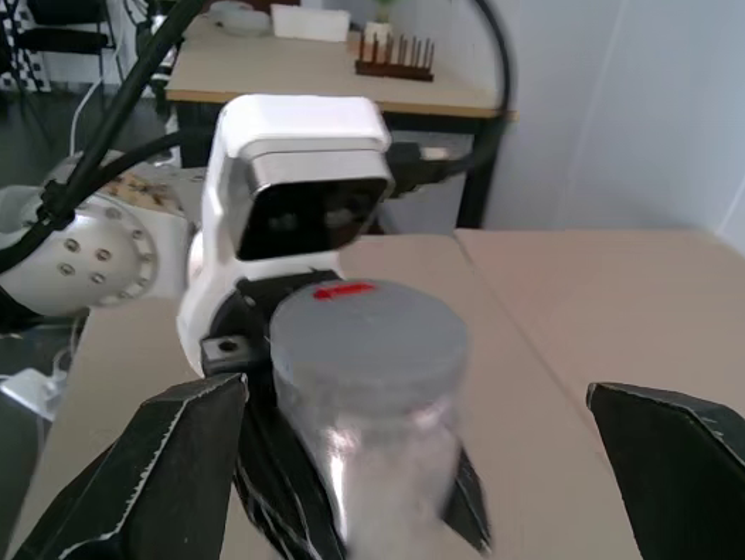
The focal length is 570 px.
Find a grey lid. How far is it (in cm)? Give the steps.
Pixel: (366, 345)
Edge pixels: (271, 342), (467, 350)
Apparent size = √((467 - 271)² + (350 - 342)²) = 196 px
True size ≈ 4.2 cm
Depth = focal length × true size / apparent size = 570 × 4.2 / 196 = 12.2 cm
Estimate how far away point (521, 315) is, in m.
0.568
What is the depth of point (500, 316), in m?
0.564
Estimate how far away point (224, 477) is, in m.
0.092
